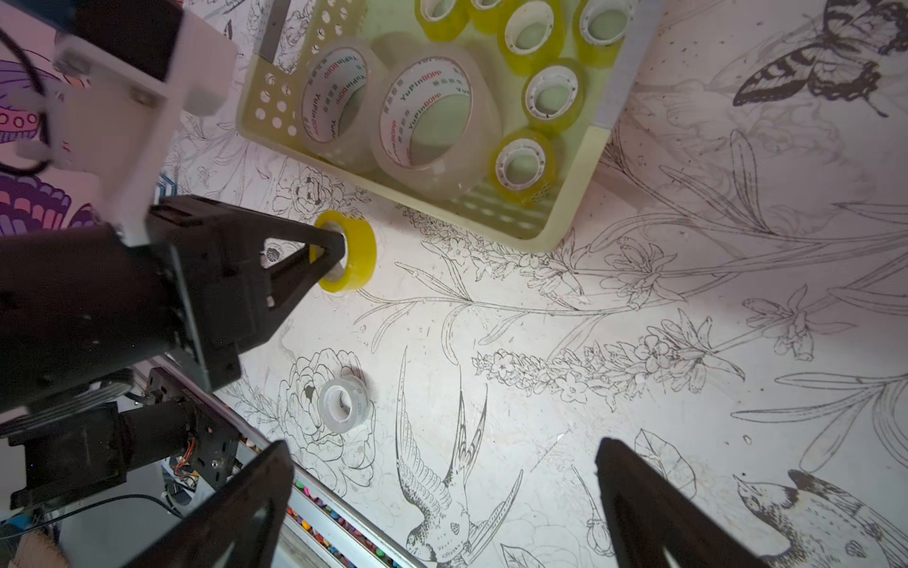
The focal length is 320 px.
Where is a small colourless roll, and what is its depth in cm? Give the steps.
Position in the image: (356, 415)
Edge pixels: (318, 412), (367, 396)
Apparent span = √((367 − 318)² + (412 − 396)²) = 52 px
Physical span ≈ 5.0 cm
Distance from the camera = focal length × physical span / apparent span = 320 × 5.0 / 52 = 30.8 cm
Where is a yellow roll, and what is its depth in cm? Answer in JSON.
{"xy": [361, 255], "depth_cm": 20.5}
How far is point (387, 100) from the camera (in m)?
0.256
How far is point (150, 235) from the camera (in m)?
0.120
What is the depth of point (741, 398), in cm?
18.9
